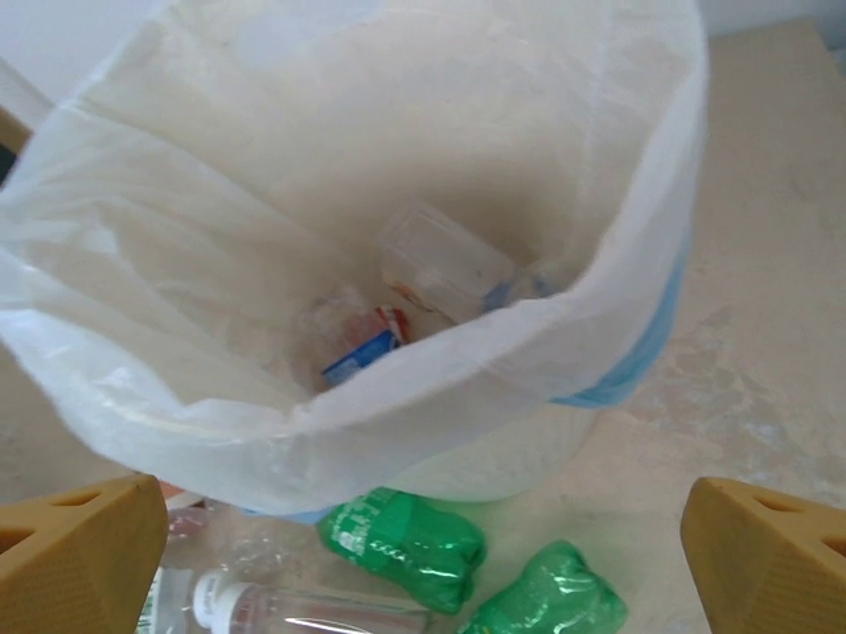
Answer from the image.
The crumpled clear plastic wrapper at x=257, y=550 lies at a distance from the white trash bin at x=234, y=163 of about 28.6 cm.
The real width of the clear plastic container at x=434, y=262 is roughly 8.7 cm.
